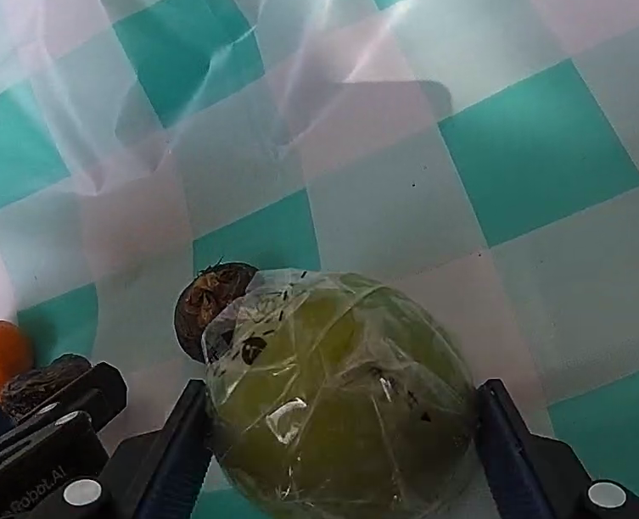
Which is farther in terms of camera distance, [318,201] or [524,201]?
[318,201]

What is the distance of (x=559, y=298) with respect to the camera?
135 millimetres

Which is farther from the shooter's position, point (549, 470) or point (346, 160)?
point (346, 160)

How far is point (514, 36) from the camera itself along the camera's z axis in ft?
0.57

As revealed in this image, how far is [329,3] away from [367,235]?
9.8cm

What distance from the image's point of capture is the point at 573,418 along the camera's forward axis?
113 mm

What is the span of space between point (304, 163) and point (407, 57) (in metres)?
0.06

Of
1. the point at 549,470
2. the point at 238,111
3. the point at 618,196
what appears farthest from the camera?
the point at 238,111

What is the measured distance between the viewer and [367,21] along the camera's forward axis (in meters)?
0.20

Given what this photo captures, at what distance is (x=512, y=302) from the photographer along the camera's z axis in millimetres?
142

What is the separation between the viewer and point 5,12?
0.657ft

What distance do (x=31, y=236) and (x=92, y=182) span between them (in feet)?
0.15

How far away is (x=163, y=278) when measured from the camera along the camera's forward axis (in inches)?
8.61

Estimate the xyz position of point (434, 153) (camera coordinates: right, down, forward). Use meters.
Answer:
(0.041, -0.038, 0.182)

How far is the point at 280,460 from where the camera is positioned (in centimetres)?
9.1

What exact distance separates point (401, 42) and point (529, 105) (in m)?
0.06

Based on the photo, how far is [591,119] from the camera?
0.511ft

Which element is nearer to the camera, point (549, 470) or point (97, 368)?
point (549, 470)

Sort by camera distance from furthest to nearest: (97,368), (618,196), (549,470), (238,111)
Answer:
1. (238,111)
2. (97,368)
3. (618,196)
4. (549,470)

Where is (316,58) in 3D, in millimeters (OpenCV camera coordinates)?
(-2, -83, 205)

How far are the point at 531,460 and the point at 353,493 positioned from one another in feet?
0.11

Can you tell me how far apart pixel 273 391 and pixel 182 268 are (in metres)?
0.13

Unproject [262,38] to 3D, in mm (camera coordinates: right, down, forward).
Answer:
(-25, -94, 208)
